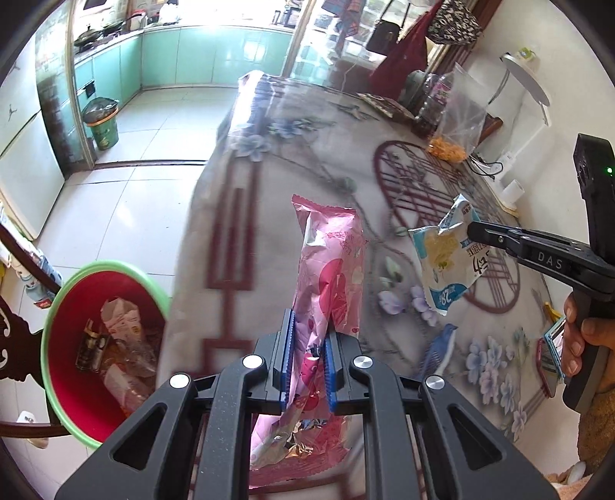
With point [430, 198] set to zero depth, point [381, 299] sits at -140 mm.
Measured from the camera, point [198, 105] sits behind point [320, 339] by 1499 mm.
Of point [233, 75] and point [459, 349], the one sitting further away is point [233, 75].
